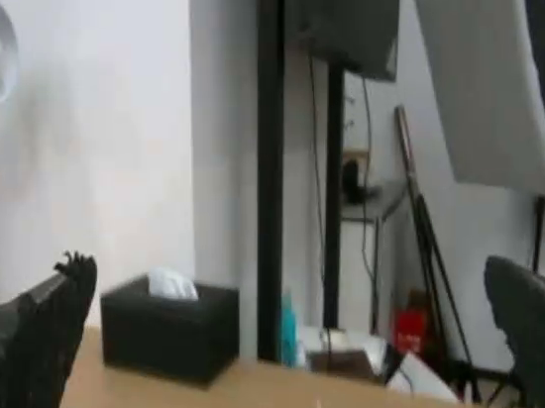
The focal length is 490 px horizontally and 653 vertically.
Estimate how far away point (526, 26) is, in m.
1.361
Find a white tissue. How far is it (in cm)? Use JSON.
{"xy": [166, 284], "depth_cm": 81.4}
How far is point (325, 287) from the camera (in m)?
1.498
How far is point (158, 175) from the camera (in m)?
0.877
